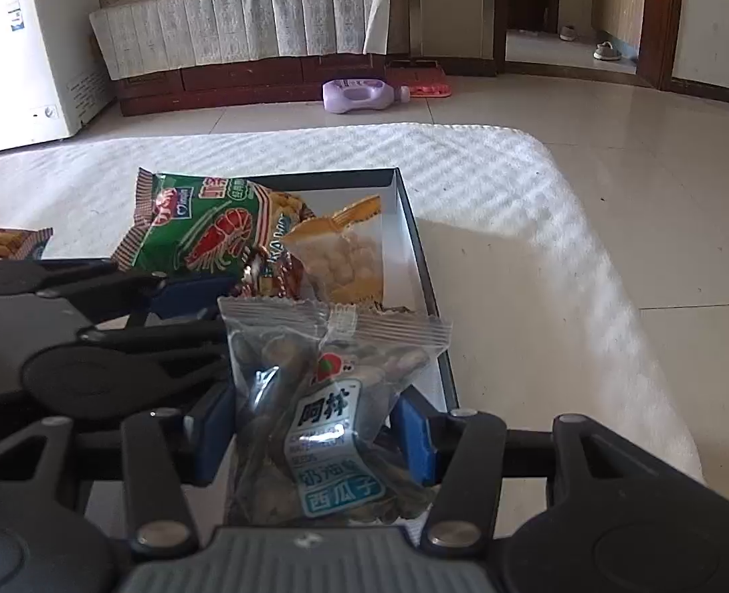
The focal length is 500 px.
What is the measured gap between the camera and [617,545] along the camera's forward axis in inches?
2.04

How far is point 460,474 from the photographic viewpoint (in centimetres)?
7.8

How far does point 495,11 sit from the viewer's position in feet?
6.203

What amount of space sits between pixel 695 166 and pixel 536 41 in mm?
1604

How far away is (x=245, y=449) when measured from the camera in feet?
0.408

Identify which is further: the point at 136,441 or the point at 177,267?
the point at 177,267

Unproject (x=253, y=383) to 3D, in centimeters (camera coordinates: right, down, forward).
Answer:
(-3.0, 2.4, 13.3)

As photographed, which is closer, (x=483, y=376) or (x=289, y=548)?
(x=289, y=548)

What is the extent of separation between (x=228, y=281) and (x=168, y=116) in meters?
1.901

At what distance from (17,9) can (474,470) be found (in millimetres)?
2109

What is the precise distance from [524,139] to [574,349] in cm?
30.3

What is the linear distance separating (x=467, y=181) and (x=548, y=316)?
0.180 meters

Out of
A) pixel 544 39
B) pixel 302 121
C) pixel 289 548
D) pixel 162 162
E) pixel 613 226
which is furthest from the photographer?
pixel 544 39

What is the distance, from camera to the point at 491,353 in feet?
0.941

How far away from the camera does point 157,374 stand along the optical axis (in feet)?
0.478

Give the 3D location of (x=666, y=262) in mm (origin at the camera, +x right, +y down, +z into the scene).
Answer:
(756, -72, 1068)

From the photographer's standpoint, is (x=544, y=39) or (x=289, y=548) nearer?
(x=289, y=548)

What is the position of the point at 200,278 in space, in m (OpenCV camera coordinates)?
(-0.079, -0.008, 0.230)

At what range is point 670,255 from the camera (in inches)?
42.83

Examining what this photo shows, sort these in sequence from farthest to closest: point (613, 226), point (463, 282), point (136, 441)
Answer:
point (613, 226) > point (463, 282) > point (136, 441)

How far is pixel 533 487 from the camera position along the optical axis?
0.220 m

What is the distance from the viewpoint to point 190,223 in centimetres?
27.6

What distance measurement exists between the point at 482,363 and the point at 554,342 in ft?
0.165
